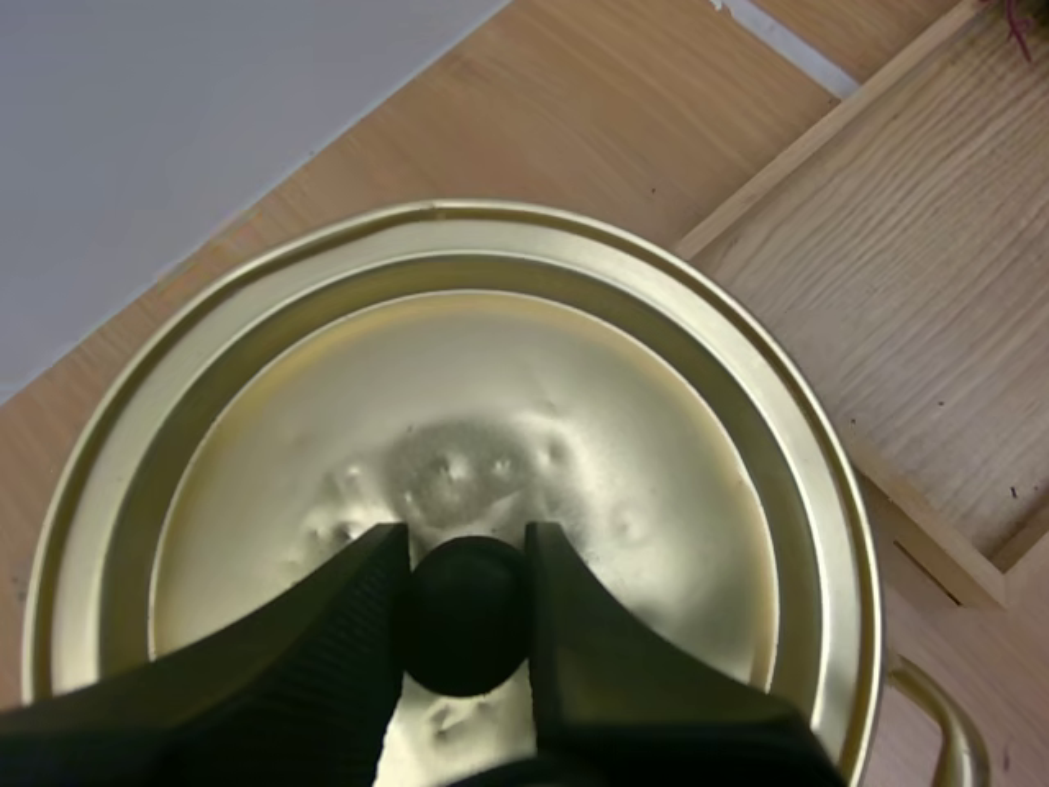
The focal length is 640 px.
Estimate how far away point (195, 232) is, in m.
0.278
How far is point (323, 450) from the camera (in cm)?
14.4
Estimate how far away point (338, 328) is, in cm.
14.7
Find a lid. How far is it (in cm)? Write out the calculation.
Position in the image: (453, 369)
Endpoints: (86, 432), (860, 509)
Span in pixels = √((860 - 86)² + (509 - 432)²) = 778 px
Actual span ≈ 16.4 cm
Distance = focal length · actual span / span in pixels = 640 · 16.4 / 778 = 13.5 cm
